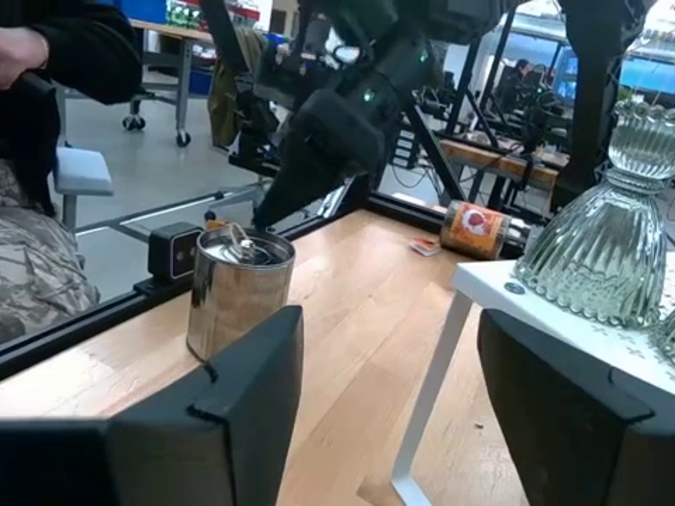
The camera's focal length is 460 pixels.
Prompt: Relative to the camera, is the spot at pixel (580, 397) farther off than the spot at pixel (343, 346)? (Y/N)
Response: N

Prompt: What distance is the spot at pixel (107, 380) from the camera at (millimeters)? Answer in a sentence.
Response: That's 322 mm.

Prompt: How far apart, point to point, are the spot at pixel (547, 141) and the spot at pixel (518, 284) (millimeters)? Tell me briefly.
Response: ~2115 mm

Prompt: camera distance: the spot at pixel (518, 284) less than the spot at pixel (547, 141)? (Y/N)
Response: Y

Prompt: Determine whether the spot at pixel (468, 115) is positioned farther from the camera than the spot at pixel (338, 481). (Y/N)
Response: Y

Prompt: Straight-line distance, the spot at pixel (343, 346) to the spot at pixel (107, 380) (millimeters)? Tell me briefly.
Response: Roughly 190 mm in a straight line.

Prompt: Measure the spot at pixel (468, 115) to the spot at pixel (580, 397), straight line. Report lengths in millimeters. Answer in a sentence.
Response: I get 2319 mm.

